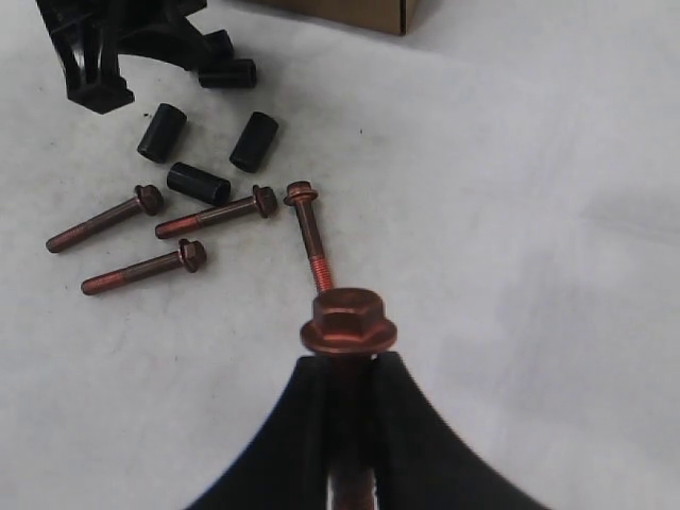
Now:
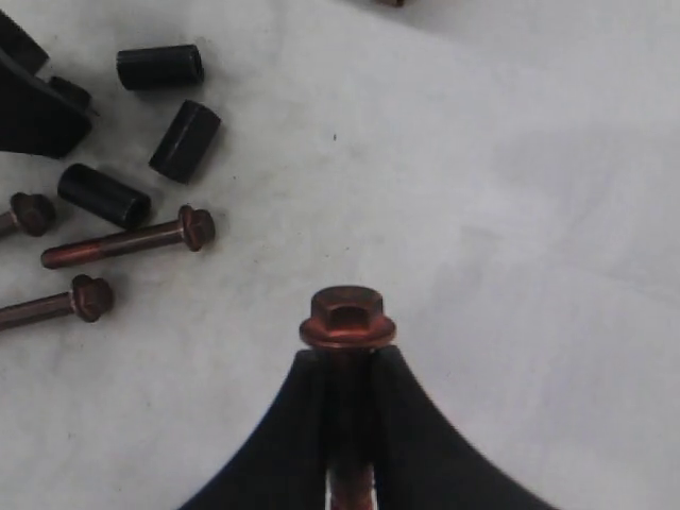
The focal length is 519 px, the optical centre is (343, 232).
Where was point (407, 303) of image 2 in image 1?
[424, 248]
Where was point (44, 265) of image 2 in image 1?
[156, 235]
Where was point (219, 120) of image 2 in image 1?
[277, 125]
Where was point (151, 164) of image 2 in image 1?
[230, 159]
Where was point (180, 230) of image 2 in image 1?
[253, 202]
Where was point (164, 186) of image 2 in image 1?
[239, 176]
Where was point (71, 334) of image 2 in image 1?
[176, 284]
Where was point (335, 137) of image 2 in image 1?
[361, 132]
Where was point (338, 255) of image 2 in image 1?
[369, 216]
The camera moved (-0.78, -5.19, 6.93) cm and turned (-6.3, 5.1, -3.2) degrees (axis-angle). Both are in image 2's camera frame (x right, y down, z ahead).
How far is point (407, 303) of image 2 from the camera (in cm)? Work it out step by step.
Same point in image 1: (424, 248)
Lens distortion: small
Corrected for the turn = (424, 248) rotated by (6.3, -5.1, 3.2) degrees = (378, 194)
Disparity in y = 194 − 303 = -109 px
Pixels from centre = 194 − 232 = -38 px
Depth = (focal length × move down − pixels from centre × move ahead) ÷ disparity = (519 × (-5.19) − (-38) × 6.93) ÷ (-109) = (-2693.61 − (-263.34)) ÷ (-109) = -2430.27 ÷ (-109) = 22.3 cm
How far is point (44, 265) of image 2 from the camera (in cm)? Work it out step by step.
Same point in image 1: (156, 235)
Lens distortion: small
Corrected for the turn = (156, 235) rotated by (6.3, -5.1, 3.2) degrees = (102, 164)
Disparity in y = 164 − 265 = -101 px
Pixels from centre = 164 − 232 = -68 px
Depth = (focal length × move down − pixels from centre × move ahead) ÷ disparity = (519 × (-5.19) − (-68) × 6.93) ÷ (-101) = (-2693.61 − (-471.24)) ÷ (-101) = -2222.37 ÷ (-101) = 22.0 cm
